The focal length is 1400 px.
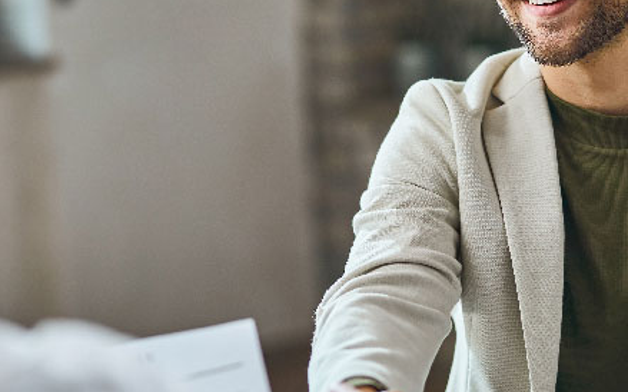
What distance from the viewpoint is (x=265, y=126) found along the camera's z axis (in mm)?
4368

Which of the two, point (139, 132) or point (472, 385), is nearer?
point (472, 385)

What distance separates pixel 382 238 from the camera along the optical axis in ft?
5.10

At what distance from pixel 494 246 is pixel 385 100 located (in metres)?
2.80

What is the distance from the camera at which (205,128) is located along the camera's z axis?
426 cm

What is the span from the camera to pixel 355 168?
4.30 m

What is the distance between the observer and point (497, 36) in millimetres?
3992

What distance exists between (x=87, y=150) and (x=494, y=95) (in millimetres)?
2535

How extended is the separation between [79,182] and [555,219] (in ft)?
8.84

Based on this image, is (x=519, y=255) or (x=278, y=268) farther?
(x=278, y=268)

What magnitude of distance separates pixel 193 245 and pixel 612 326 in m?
2.81

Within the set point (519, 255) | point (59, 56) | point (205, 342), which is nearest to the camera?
point (205, 342)

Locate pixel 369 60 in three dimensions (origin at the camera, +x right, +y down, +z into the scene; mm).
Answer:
(175, -424, 4392)

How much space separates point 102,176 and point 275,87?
2.05 ft

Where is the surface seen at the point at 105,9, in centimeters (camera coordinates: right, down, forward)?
(-60, -54, 405)

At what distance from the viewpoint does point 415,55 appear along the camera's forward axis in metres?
4.16

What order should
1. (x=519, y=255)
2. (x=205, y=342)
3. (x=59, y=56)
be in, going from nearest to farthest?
(x=205, y=342) → (x=519, y=255) → (x=59, y=56)

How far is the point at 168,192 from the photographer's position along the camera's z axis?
13.9 feet

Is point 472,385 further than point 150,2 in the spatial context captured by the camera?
No

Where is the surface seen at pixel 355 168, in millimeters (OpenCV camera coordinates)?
(127, -85, 4295)

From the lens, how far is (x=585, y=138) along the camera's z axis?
1643mm

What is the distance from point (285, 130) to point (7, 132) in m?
0.89

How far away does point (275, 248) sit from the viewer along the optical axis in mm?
4464
